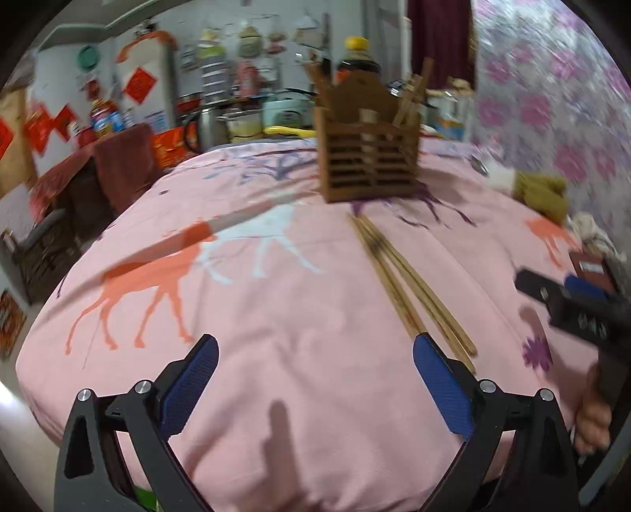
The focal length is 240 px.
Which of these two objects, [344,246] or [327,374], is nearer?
[327,374]

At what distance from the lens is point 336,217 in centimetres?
29.9

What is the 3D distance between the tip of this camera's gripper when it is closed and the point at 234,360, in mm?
68

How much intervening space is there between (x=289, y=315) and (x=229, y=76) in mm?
2413

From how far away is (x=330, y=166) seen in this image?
300mm

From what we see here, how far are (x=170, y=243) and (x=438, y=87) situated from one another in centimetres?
118.7

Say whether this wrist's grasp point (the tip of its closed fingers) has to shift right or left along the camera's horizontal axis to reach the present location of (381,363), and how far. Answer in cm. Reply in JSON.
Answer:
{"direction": "right", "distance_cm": 4.3}

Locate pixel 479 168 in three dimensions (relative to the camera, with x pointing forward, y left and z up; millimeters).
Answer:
(484, -419, 257)

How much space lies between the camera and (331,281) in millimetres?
213

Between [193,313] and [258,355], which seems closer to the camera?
[258,355]

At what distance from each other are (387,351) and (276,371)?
76mm

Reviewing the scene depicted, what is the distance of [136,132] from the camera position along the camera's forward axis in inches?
51.52

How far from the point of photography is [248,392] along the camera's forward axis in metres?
0.134

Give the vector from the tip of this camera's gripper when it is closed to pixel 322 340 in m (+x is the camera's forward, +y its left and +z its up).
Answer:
(0.035, -0.004, -0.016)

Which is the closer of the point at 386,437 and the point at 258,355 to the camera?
the point at 386,437

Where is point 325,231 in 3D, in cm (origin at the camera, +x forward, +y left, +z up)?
(27.5, -1.1, 4.2)

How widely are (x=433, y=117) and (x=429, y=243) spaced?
0.887 metres

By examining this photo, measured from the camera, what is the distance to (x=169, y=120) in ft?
5.582

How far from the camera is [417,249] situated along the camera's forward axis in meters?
0.244

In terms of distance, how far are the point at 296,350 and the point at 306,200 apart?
0.238 m

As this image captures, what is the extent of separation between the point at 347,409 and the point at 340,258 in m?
0.146

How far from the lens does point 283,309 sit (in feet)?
0.623

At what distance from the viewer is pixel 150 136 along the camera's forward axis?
150.7cm

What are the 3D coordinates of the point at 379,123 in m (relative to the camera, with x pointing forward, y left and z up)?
(0.269, -0.081, 0.189)

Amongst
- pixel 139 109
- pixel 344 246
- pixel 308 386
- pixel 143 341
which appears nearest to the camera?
pixel 308 386

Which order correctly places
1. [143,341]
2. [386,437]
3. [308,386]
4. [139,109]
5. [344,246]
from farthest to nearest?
[139,109] > [344,246] > [143,341] > [308,386] > [386,437]

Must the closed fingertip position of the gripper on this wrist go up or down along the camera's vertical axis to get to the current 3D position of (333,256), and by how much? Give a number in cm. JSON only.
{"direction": "up", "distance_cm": 4.6}
